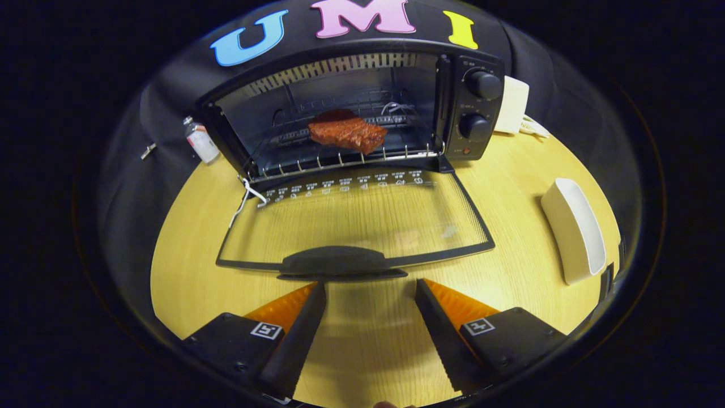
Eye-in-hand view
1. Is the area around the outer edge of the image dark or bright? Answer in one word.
Dark
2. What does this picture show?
A fisheye view shows a gripper with black and orange jaws in front of an open black toaster oven with a reddish-brown piece of food inside, on a light wood-coloured table.
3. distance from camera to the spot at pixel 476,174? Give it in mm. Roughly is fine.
It's roughly 230 millimetres from the lens.
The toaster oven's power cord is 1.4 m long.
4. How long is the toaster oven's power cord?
The toaster oven's power cord is 1.4 m long.
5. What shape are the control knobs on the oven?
The control knobs are round.
